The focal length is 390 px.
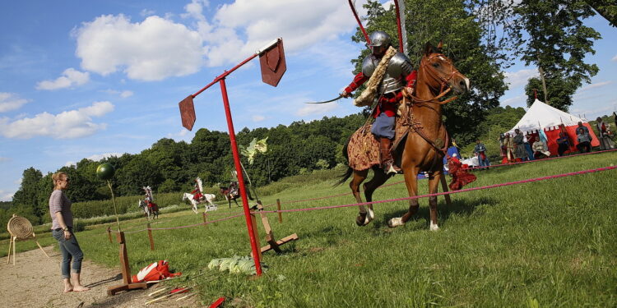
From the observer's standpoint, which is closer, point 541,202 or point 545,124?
point 541,202

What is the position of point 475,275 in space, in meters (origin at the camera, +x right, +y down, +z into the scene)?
(1.64, 1.20, 3.83)

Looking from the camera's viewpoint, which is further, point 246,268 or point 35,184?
point 35,184

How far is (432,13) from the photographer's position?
25359 millimetres

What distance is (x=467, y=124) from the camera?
33.0 metres

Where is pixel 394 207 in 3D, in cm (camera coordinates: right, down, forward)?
(235, 146, 1062)

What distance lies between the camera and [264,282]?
4793 mm

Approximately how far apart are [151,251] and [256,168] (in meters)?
59.5

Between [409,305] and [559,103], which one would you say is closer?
[409,305]

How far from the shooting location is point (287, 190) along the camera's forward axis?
137 ft

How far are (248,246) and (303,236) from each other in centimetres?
122

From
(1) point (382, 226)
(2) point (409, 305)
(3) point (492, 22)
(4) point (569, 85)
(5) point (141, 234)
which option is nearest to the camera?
(2) point (409, 305)

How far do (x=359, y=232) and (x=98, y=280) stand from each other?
559 cm

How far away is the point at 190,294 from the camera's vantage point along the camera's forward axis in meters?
5.15

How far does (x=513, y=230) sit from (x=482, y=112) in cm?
3046

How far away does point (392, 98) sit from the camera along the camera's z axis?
712 centimetres

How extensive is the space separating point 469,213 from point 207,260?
521 centimetres

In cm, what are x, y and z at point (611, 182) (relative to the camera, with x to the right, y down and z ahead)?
(626, 59, 803)

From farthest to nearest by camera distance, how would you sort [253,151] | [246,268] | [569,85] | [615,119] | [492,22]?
[569,85] > [615,119] > [492,22] > [253,151] > [246,268]

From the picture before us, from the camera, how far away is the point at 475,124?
3347 centimetres

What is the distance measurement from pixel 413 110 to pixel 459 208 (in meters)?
2.72

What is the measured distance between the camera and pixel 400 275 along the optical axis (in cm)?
412

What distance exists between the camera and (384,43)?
689 cm
